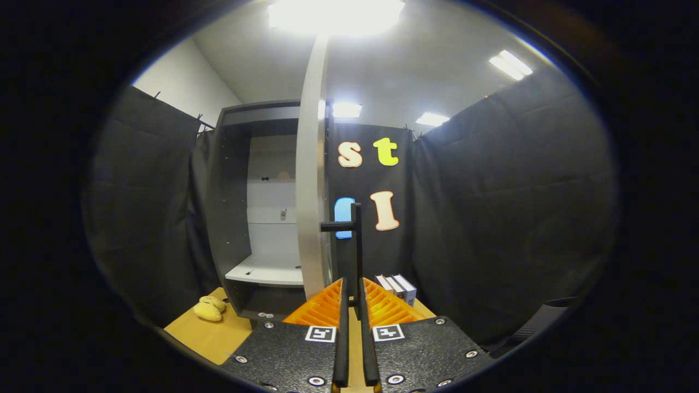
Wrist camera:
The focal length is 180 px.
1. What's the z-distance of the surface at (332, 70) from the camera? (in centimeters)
144
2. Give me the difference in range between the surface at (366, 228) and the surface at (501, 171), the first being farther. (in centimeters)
43
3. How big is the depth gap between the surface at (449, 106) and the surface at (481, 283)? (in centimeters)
140
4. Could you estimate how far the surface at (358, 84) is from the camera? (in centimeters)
174
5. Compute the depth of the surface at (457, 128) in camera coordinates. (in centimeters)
91
